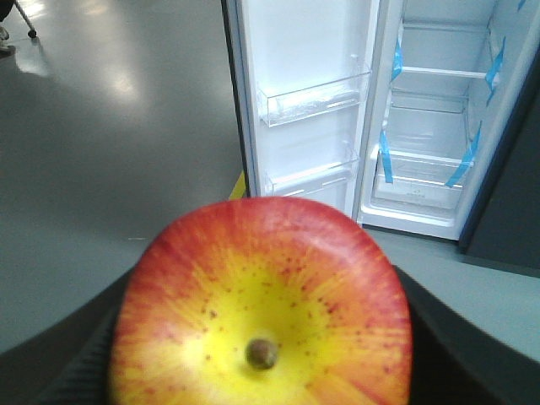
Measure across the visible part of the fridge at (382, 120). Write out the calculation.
Physical size: about 75.0 cm
Endpoints: (238, 120), (508, 120)
Apparent size = 508 - 238 = 270 px
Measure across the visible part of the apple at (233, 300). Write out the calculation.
Physical size: about 5.9 cm
Endpoints: (124, 300), (406, 300)
Apparent size = 406 - 124 = 282 px
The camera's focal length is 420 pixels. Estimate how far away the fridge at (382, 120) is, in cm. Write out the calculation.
Distance = focal length * physical size / apparent size = 420 * 75.0 / 270 = 116.7 cm
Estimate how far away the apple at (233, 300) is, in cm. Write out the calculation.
Distance = focal length * physical size / apparent size = 420 * 5.9 / 282 = 8.8 cm
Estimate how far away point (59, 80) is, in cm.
266.2
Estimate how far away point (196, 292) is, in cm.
8.5
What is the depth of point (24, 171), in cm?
202.4
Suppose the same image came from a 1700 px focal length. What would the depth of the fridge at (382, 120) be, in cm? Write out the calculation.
Distance = focal length * physical size / apparent size = 1700 * 75.0 / 270 = 472.2 cm
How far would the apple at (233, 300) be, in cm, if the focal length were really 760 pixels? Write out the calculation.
Distance = focal length * physical size / apparent size = 760 * 5.9 / 282 = 15.9 cm
